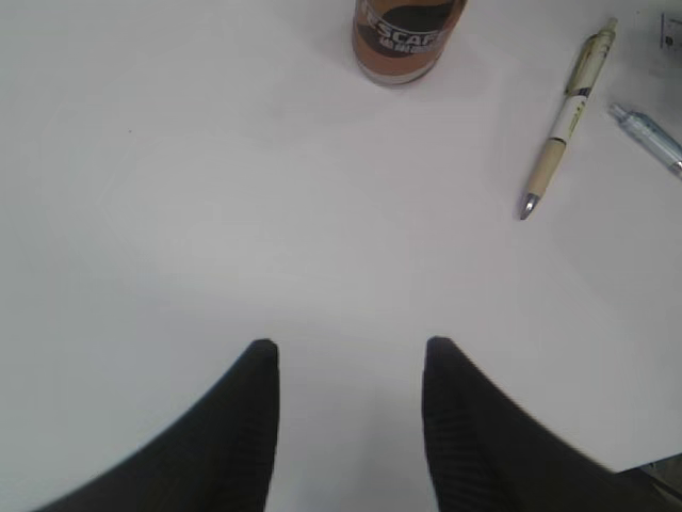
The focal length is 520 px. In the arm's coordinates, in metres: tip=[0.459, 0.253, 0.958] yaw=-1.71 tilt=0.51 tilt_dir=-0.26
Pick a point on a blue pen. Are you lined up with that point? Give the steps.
Blue pen: at (652, 142)
Spot straight below the gripper: (324, 335)
Error right in the picture: about 0.209 m
Error up in the picture: about 0.125 m
Picture right, in the arm's axes = (cos(yaw), sin(yaw)) = (cos(-1.71), sin(-1.71)) = (-0.139, -0.990)
Picture up, in the arm's axes = (-sin(yaw), cos(yaw)) = (0.990, -0.139)
Move = error right * picture right + error up * picture up = 0.209 * (-0.139, -0.990) + 0.125 * (0.990, -0.139) = (0.095, -0.224) m
Target = tip + move = (0.459, 0.253) + (0.095, -0.224) = (0.554, 0.029) m
Length of the move = sqrt(0.095^2 + (-0.224)^2) = 0.243 m
Lined up (within 0.02 m)? 0.243 >= 0.02, so no
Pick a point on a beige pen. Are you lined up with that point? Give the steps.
Beige pen: at (565, 112)
Spot straight below the gripper: (324, 335)
Error right in the picture: about 0.152 m
Error up in the picture: about 0.142 m
Picture right, in the arm's axes = (cos(yaw), sin(yaw)) = (cos(-1.71), sin(-1.71)) = (-0.139, -0.990)
Picture up, in the arm's axes = (-sin(yaw), cos(yaw)) = (0.990, -0.139)
Move = error right * picture right + error up * picture up = 0.152 * (-0.139, -0.990) + 0.142 * (0.990, -0.139) = (0.119, -0.170) m
Target = tip + move = (0.459, 0.253) + (0.119, -0.170) = (0.578, 0.083) m
Length of the move = sqrt(0.119^2 + (-0.170)^2) = 0.208 m
Lined up (within 0.02 m)? 0.208 >= 0.02, so no
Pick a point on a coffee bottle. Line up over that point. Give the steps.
Coffee bottle: at (405, 36)
Spot straight below the gripper: (324, 335)
Error right in the picture: about 0.038 m
Error up in the picture: about 0.157 m
Picture right, in the arm's axes = (cos(yaw), sin(yaw)) = (cos(-1.71), sin(-1.71)) = (-0.139, -0.990)
Picture up, in the arm's axes = (-sin(yaw), cos(yaw)) = (0.990, -0.139)
Move = error right * picture right + error up * picture up = 0.038 * (-0.139, -0.990) + 0.157 * (0.990, -0.139) = (0.150, -0.059) m
Target = tip + move = (0.459, 0.253) + (0.150, -0.059) = (0.609, 0.194) m
Length of the move = sqrt(0.150^2 + (-0.059)^2) = 0.161 m
Lined up already (within 0.02 m)? 0.161 >= 0.02, so no
